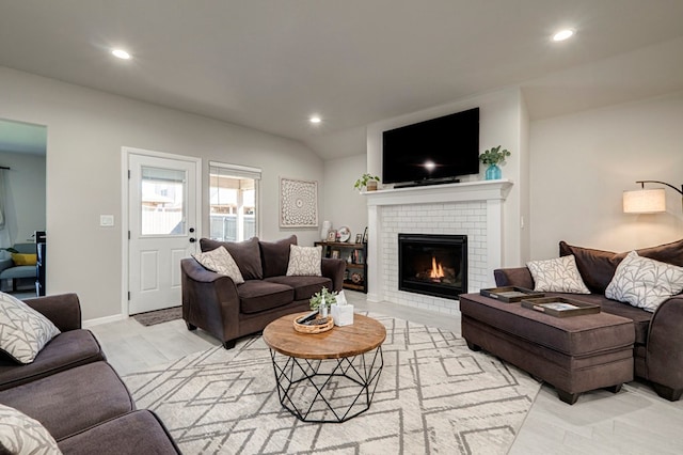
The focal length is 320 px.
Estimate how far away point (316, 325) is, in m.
2.051
